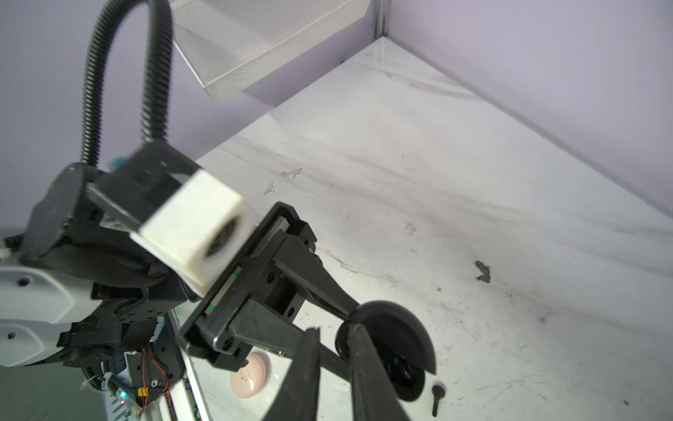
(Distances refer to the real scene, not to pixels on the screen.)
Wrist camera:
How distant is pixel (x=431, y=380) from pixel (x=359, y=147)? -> Straight line: 38.5 cm.
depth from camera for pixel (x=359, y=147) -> Maybe 49.3 cm.
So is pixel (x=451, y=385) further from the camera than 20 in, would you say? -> no
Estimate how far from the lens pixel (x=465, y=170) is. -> About 43.9 cm.
